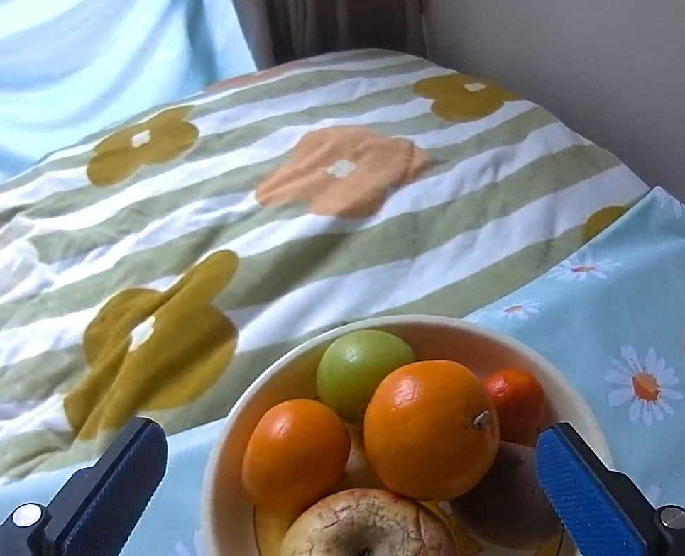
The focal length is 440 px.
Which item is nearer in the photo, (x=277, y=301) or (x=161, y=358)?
(x=161, y=358)

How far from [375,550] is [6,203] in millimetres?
1004

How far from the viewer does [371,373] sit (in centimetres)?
20.3

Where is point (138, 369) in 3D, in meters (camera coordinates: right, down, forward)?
(-0.241, 0.105, 0.469)

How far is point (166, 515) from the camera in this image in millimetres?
207

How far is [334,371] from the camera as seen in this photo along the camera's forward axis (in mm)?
207

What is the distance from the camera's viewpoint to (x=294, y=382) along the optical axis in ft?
0.751

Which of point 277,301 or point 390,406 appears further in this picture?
point 277,301

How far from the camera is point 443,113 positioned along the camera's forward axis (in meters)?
0.832

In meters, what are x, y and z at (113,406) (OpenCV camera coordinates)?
(-0.269, 0.147, 0.445)

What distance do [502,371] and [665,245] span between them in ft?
0.764

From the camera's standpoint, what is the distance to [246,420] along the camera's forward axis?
0.693ft

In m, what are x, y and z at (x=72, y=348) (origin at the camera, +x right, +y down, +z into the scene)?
(-0.383, 0.095, 0.529)

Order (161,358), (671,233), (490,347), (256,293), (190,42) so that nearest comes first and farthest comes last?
(490,347)
(671,233)
(161,358)
(256,293)
(190,42)

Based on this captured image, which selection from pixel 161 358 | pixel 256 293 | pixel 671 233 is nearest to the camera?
pixel 671 233

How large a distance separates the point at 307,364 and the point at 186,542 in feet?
0.404

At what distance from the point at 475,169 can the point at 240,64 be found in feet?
3.165

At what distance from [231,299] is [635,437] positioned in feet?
1.481

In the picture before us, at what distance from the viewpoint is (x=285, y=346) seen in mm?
494

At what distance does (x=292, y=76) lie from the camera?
0.976m

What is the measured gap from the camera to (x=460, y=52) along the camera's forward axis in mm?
1137

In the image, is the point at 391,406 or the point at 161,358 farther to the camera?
the point at 161,358

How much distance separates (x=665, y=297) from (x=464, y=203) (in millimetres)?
386
